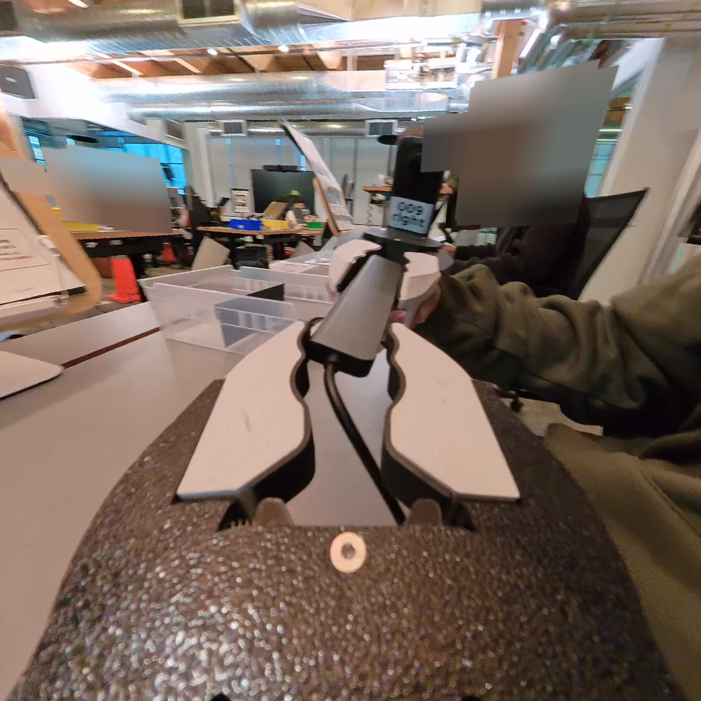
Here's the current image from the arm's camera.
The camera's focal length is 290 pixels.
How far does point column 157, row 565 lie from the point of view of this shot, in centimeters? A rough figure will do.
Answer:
Roughly 5cm.
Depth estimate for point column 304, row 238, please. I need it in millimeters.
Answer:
4576mm or so.
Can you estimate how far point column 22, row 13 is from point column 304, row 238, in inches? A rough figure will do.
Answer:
Just about 148in.
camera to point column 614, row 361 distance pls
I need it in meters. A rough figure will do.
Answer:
The depth is 0.32m.
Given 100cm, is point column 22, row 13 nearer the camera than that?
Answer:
No
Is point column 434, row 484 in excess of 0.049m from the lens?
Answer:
Yes
